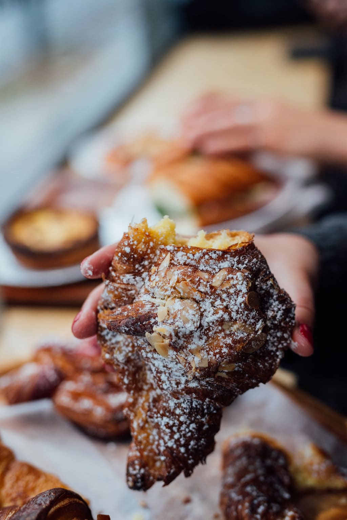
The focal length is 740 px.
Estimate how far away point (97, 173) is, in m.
0.927
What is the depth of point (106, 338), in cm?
35.7
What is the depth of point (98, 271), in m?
0.359
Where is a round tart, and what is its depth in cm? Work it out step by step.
Location: (52, 236)
Endpoints: (5, 237), (97, 235)
Apparent span = sqrt((97 - 5)^2 + (237 - 235)^2) = 92 px
Real span: about 8.8 cm
Distance = focal length * real span / apparent span = 740 * 8.8 / 92 = 70.8 cm
